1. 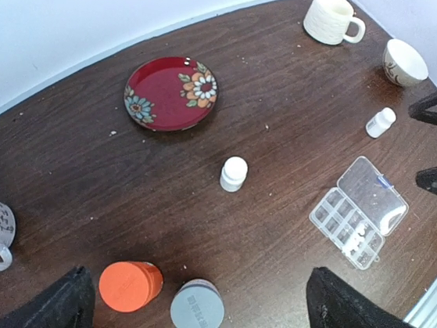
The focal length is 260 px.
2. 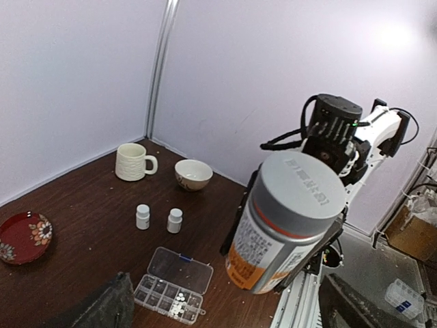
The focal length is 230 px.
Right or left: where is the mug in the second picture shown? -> Left
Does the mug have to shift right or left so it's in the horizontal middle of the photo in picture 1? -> Left
